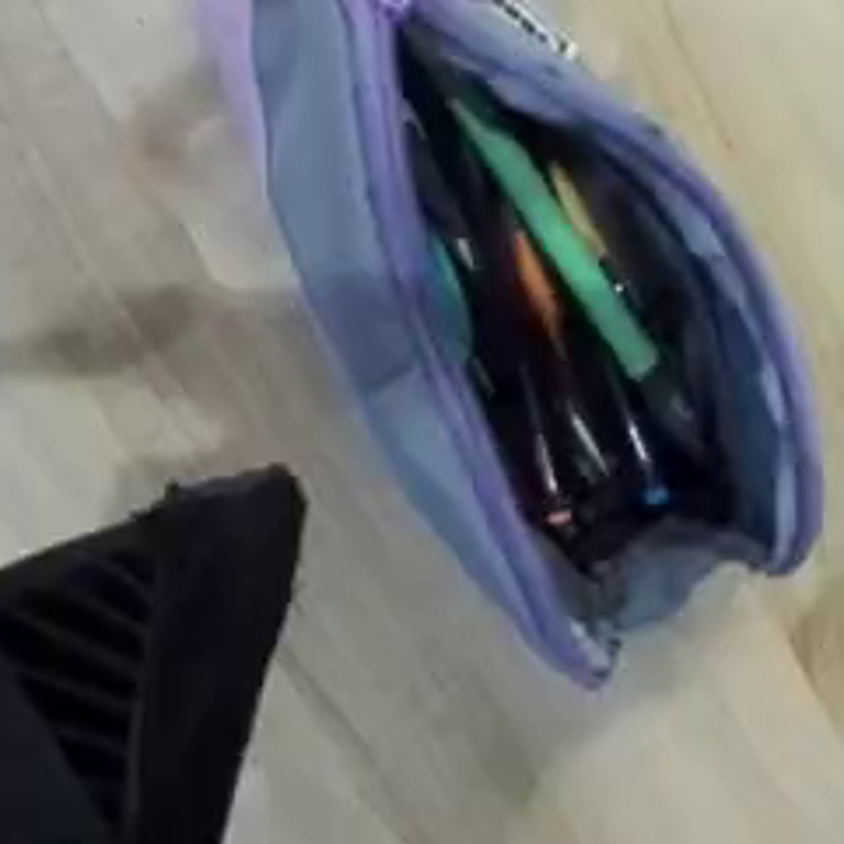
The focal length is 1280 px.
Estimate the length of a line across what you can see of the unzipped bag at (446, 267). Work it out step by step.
Real span ≈ 9.3 cm
Endpoints: (326, 340), (662, 138)
Apparent span = √((662 - 326)² + (340 - 138)²) = 392 px
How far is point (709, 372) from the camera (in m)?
0.331
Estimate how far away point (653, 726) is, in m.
0.413
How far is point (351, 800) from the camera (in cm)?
38.5
